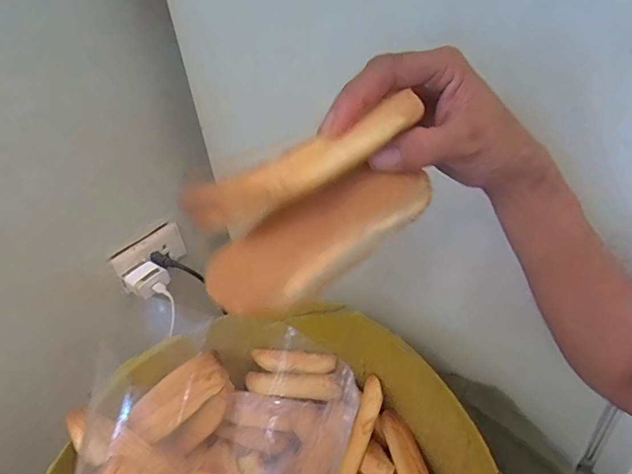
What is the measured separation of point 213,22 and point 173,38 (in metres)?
0.071

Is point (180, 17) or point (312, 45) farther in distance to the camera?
point (180, 17)

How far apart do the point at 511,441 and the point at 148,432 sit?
39.9 centimetres

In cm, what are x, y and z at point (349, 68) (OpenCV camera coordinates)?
(3.7, -18.9, 48.9)

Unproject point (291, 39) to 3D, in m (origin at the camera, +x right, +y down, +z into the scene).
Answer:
(-0.028, -0.225, 0.500)

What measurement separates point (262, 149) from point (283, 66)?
13.9 centimetres

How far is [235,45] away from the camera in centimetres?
54.4

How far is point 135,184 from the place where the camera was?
2.184ft

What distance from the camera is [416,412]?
0.543 m

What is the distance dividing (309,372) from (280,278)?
1.301 ft

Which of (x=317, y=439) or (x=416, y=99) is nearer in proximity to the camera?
(x=416, y=99)

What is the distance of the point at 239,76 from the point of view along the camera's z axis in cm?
57.5

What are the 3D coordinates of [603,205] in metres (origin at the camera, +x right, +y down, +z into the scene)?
(0.234, -0.025, 0.357)

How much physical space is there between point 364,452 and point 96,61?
1.954ft

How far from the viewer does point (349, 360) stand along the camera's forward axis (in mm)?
580

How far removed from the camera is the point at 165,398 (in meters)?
0.507

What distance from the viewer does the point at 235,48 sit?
54.7 cm

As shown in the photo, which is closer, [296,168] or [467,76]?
[296,168]

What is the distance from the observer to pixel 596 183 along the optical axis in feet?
1.152

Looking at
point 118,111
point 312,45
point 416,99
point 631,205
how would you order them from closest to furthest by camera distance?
point 416,99
point 631,205
point 312,45
point 118,111

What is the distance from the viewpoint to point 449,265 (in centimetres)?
53.9

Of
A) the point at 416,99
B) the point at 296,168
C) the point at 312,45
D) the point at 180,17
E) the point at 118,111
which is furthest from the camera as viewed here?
the point at 118,111

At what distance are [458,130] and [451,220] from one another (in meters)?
0.297
